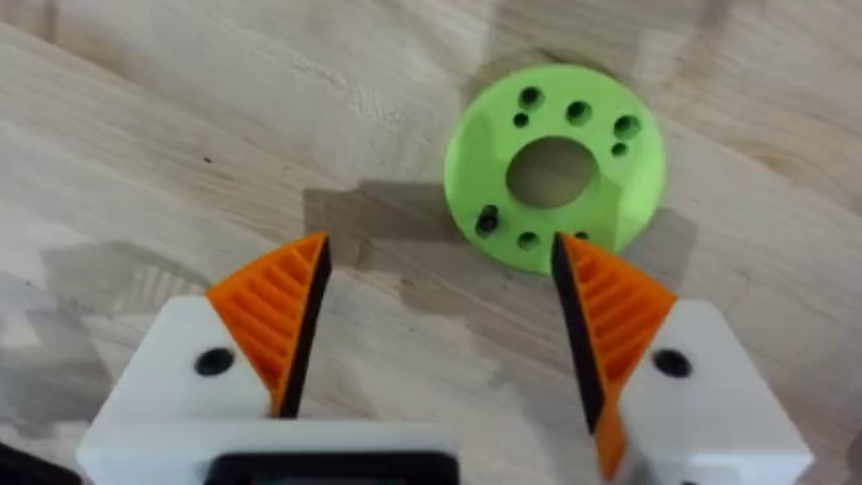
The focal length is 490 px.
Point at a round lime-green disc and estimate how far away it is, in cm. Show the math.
Position in the image: (552, 101)
Edge pixels: (448, 198), (658, 132)
Size in pixels = √((658 - 448)² + (198 - 132)²) = 220 px
Physical size ≈ 8.6 cm
Distance = focal length · physical size / size in pixels = 490 · 8.6 / 220 = 19.2 cm
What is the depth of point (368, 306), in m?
0.258
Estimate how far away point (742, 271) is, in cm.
23.0
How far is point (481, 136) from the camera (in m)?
0.196
